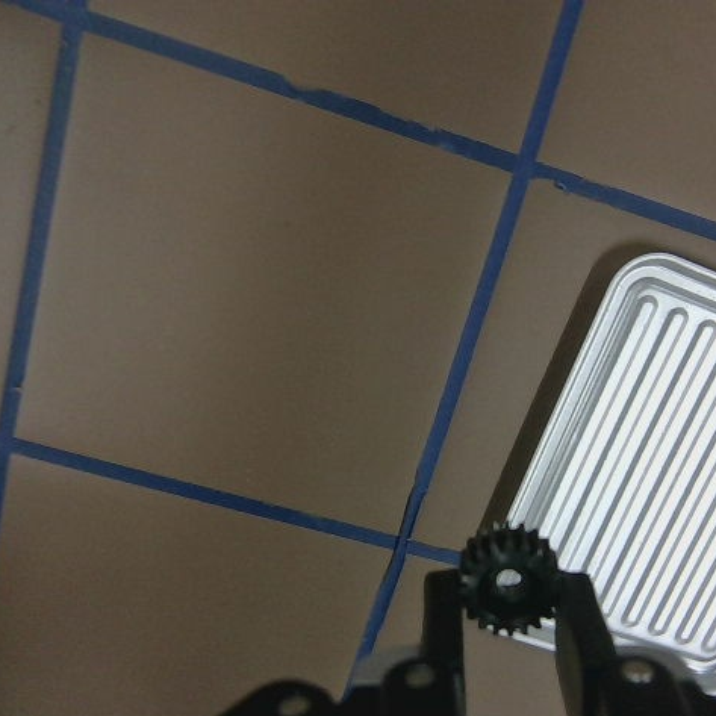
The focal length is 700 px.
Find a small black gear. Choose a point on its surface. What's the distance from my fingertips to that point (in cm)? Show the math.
Where the fingertips would meet: at (508, 621), depth ≈ 16.0 cm
Small black gear: at (507, 566), depth ≈ 13.9 cm
Forward = object depth - fingertip depth = 13.9 - 16.0 = -2.1 cm
Right of the fingertips ≈ -0.2 cm
Down from the fingertips ≈ -1.9 cm
Distance = √(forward² + right² + down²) = √((-2.1)² + (-0.2)² + (-1.9)²) = 2.8 cm
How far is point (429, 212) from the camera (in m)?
0.382
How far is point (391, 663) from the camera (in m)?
0.122
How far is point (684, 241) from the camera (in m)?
0.394
